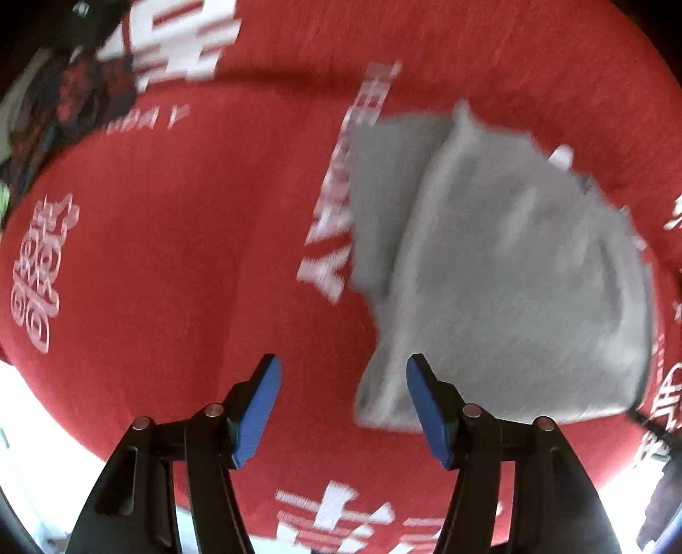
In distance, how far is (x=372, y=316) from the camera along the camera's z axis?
0.629 feet

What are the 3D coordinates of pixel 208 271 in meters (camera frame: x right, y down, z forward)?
(-0.109, -0.014, 0.195)

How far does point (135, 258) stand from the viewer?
0.18 meters

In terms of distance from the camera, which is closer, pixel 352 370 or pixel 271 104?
pixel 352 370

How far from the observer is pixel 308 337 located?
7.43 inches

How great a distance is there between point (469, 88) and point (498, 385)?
29.9 cm

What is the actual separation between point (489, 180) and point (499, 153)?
55 millimetres

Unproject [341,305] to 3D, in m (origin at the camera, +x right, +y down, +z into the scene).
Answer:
(-0.001, 0.013, 0.194)

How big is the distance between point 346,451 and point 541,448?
152mm

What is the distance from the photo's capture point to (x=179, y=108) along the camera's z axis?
8.52 inches

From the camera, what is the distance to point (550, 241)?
0.18m

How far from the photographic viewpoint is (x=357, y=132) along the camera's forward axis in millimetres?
211

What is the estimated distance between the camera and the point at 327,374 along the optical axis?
180 mm

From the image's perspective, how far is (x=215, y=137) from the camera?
0.22 m

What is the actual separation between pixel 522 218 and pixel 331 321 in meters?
0.19

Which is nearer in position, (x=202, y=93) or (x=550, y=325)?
(x=550, y=325)

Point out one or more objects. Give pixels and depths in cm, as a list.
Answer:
- red cloth (171, 256): 19.0 cm
- garment (503, 281): 17.4 cm
